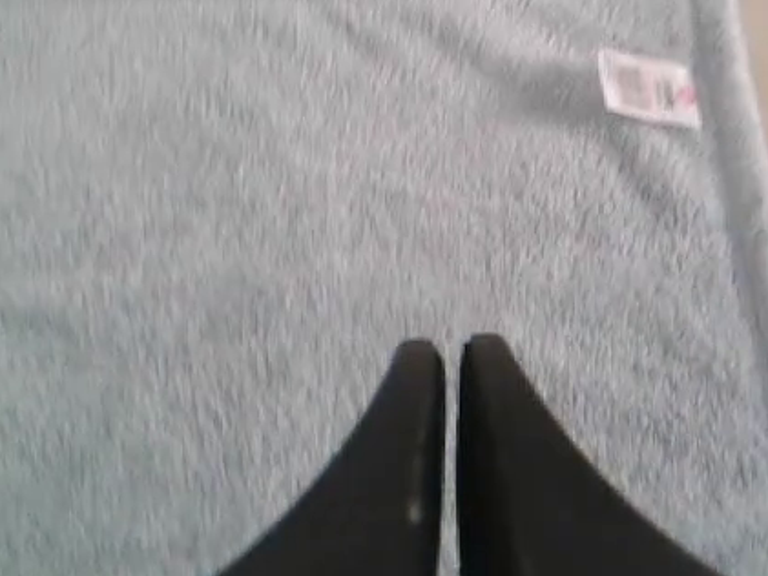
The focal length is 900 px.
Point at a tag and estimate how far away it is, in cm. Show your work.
Location: (648, 90)
Endpoints: (600, 79), (695, 99)
Size in the image = sqrt((695 - 600)**2 + (99 - 79)**2) = 97 px
Real size ~ 4.2 cm
Distance = focal length * real size / size in the image = 900 * 4.2 / 97 = 39.0 cm
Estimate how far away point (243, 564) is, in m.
0.068
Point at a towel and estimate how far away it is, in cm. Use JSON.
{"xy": [174, 199], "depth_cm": 36.6}
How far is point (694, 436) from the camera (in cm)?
31.6
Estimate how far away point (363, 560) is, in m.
0.068
